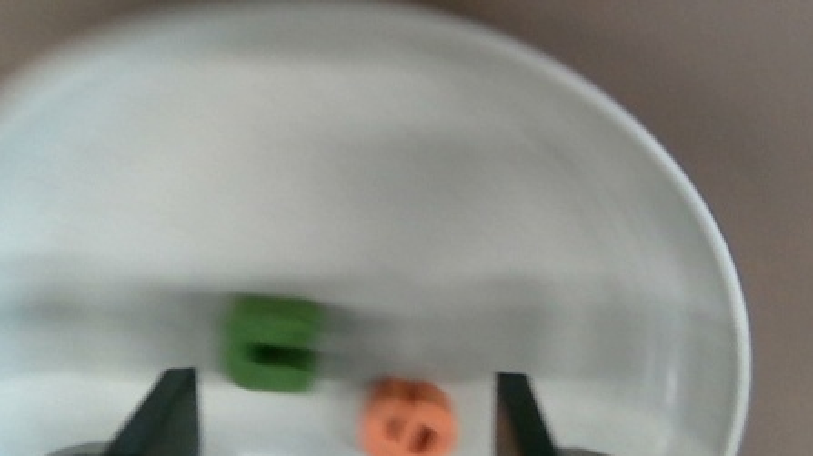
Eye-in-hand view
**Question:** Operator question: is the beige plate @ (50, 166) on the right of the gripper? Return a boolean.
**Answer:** false

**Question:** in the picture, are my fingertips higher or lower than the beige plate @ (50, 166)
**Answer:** lower

